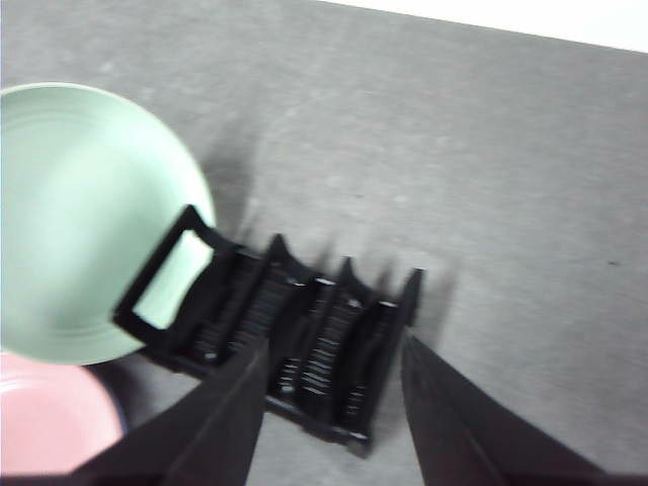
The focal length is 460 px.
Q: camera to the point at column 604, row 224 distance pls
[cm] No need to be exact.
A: The camera is 40 centimetres from the point at column 604, row 224.
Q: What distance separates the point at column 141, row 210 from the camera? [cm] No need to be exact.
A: 38 centimetres from the camera.
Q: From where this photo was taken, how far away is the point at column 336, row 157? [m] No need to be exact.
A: 0.47 metres from the camera.
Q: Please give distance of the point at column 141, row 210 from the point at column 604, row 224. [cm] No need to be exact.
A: Approximately 40 centimetres.
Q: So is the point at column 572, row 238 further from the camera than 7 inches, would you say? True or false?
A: True.
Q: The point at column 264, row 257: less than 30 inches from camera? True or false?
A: True.
